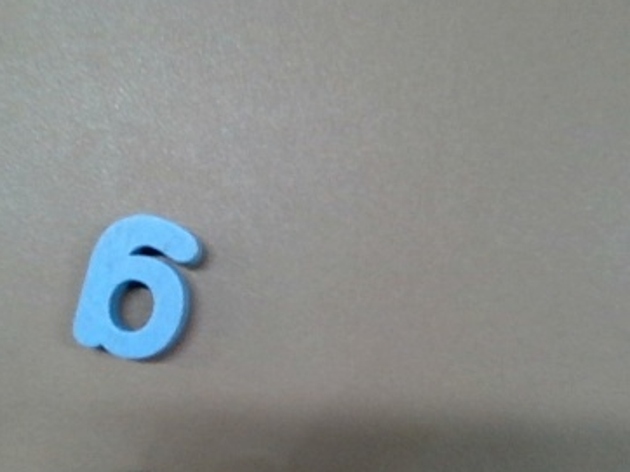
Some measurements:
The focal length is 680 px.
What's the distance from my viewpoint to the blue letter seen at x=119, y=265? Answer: about 6 in
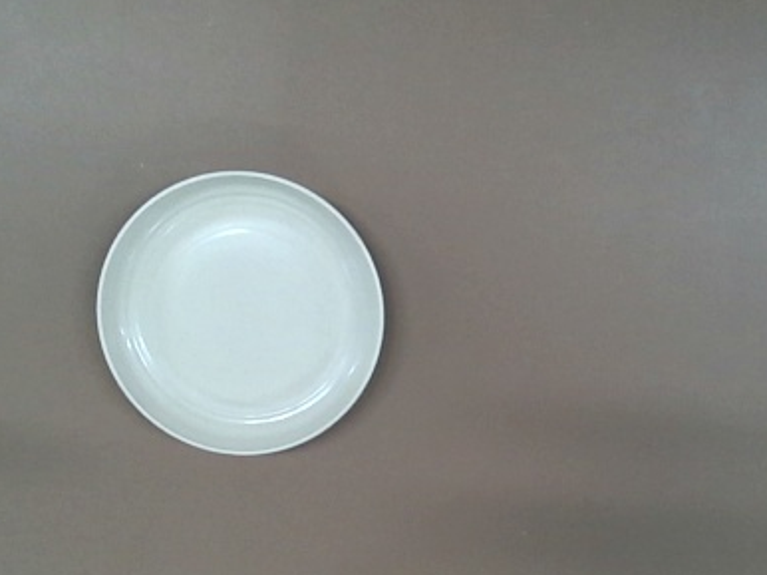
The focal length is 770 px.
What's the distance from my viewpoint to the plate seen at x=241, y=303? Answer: about 22 in
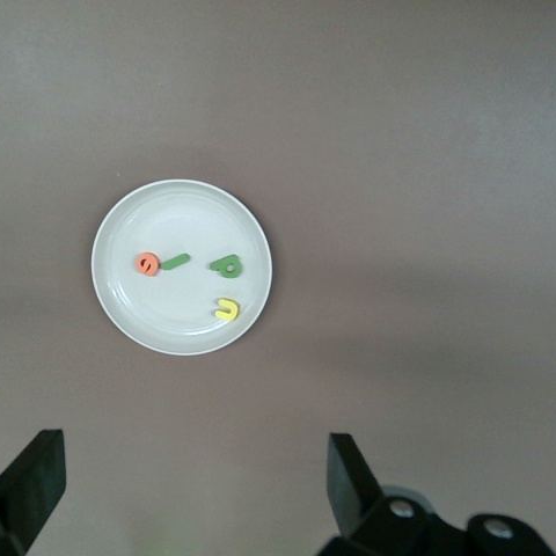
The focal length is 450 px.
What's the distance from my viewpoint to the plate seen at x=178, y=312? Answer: about 21 in
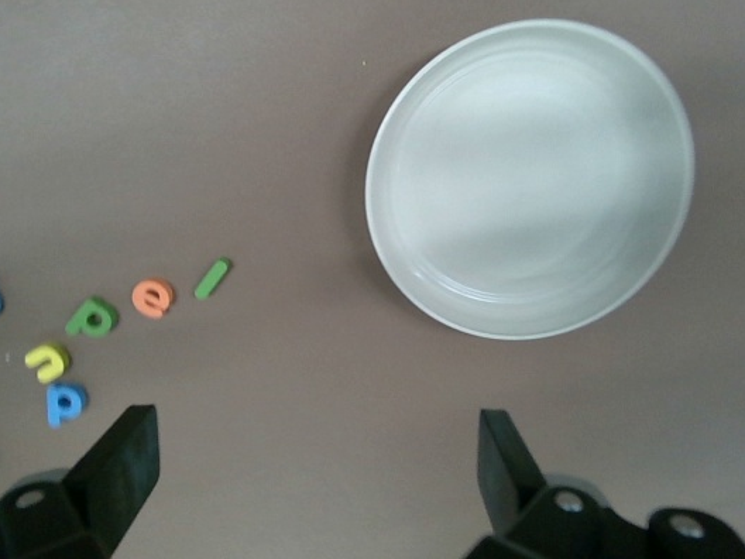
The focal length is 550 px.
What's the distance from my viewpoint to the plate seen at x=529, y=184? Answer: about 14 in
